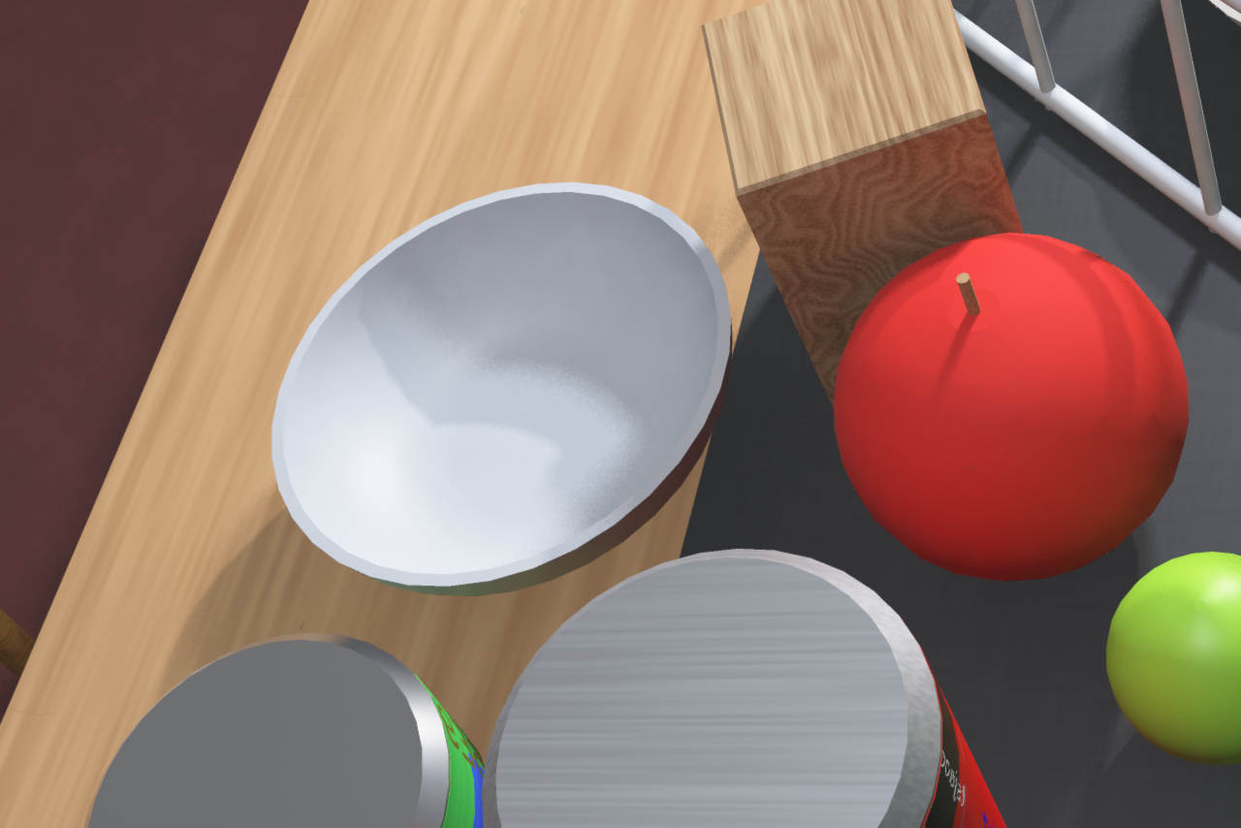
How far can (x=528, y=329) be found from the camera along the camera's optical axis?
543mm

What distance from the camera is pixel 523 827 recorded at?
0.34 m

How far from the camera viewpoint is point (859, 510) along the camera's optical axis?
0.49m

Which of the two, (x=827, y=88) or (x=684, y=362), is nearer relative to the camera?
(x=827, y=88)

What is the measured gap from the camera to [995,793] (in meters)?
0.44

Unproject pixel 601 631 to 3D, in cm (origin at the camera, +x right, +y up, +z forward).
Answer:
(-0.3, -3.5, 35.4)

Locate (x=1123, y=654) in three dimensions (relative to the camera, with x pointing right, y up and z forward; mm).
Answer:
(93, -45, 408)

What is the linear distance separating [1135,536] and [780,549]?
3.04 inches

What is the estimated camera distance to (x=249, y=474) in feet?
1.83

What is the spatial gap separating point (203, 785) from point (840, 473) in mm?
154

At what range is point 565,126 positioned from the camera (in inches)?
23.27

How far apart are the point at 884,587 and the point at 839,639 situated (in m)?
0.14

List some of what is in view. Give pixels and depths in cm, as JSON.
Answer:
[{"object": "bowl", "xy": [505, 390], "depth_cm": 53.6}]

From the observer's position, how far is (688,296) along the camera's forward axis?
514 millimetres

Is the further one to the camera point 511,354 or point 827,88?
point 511,354

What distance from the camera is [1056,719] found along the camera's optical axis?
44.0 centimetres
